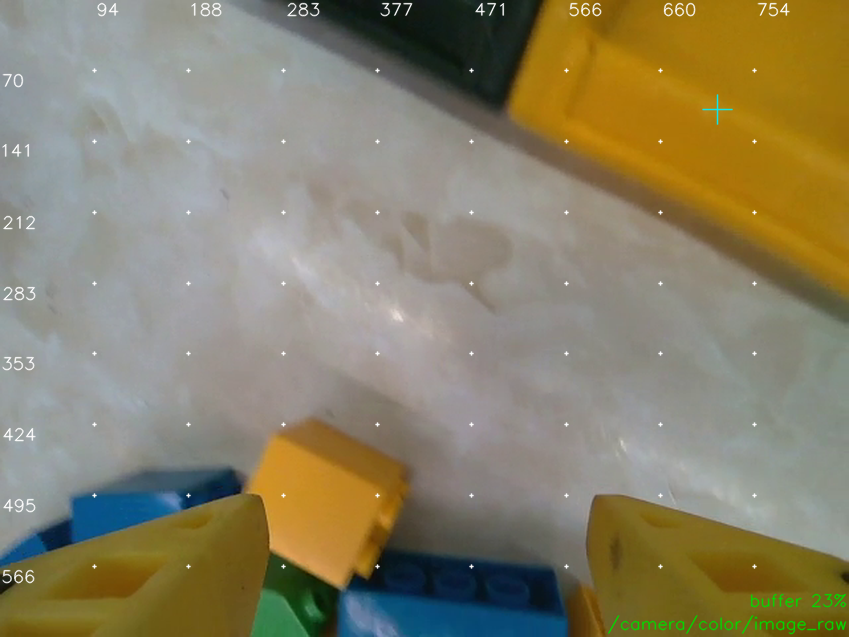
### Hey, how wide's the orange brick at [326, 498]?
4 cm

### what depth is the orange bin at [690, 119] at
13 cm

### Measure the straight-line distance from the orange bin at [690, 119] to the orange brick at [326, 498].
14 cm

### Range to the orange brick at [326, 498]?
15 cm

